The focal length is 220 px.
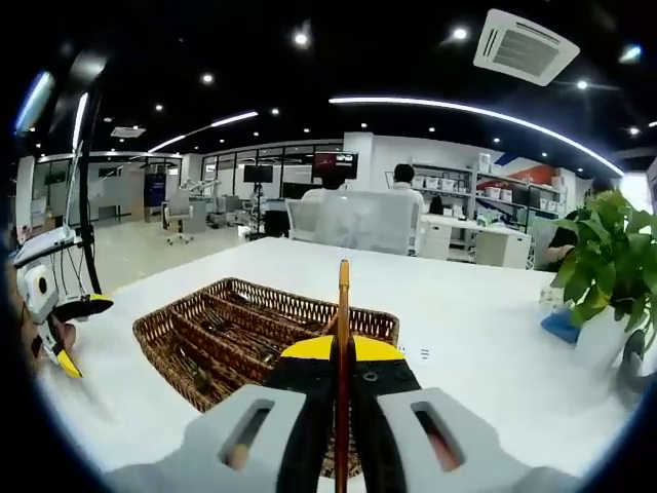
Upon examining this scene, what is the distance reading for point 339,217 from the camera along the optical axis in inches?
44.22

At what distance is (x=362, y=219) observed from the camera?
1.07m

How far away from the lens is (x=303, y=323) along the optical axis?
39.2 centimetres

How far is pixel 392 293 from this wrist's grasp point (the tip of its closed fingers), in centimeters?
50.3

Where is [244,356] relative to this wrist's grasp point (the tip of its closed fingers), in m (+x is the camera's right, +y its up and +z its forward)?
(-0.135, -0.097, 0.104)

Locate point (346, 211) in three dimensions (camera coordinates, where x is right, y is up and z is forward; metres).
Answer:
(0.035, 0.149, 1.109)

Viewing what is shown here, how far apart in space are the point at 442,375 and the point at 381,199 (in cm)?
87.9

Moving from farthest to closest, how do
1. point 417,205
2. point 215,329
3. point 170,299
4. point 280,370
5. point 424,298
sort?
1. point 417,205
2. point 424,298
3. point 170,299
4. point 215,329
5. point 280,370

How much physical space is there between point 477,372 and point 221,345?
0.40m

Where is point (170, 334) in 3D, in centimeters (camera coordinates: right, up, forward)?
(-29.4, -16.4, 26.3)

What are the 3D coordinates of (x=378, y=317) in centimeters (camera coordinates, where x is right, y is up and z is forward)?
(6.9, -14.0, 36.6)

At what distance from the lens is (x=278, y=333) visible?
12.98 inches

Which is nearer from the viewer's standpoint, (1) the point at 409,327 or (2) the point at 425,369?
(2) the point at 425,369

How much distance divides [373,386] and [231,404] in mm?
50

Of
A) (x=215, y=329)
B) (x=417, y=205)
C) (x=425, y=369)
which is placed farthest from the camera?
(x=417, y=205)

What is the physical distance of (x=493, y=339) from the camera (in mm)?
329

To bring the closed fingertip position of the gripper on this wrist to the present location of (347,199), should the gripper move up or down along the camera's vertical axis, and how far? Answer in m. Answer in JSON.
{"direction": "up", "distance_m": 0.264}

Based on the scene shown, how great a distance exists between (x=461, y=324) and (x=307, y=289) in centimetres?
42.5

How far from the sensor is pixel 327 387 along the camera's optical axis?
0.216 ft

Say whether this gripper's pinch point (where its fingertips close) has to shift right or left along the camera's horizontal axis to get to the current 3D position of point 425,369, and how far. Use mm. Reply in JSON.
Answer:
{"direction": "right", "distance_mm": 125}

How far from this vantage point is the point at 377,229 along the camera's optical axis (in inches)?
41.08

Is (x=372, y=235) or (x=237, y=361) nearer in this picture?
(x=237, y=361)

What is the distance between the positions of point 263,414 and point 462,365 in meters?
0.36

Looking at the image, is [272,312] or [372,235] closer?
[272,312]

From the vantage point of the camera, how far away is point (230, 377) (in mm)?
224

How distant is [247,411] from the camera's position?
0.148 feet

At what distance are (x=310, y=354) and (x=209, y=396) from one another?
235 mm
